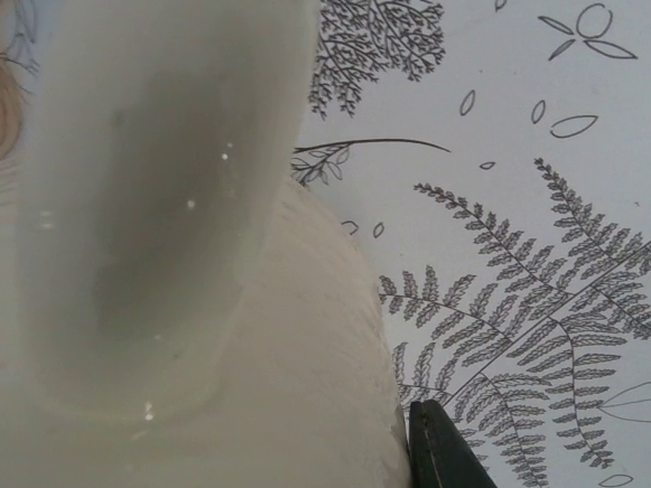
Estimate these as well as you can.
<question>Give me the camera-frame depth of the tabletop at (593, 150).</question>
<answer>103 millimeters or so.</answer>
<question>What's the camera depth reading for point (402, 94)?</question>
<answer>Roughly 109 millimeters from the viewpoint.</answer>
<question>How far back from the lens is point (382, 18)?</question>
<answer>Roughly 104 millimeters.</answer>
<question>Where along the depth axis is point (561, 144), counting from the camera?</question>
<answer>104 millimeters from the camera.</answer>
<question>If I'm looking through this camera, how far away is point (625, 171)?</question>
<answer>It's roughly 102 millimeters from the lens.</answer>
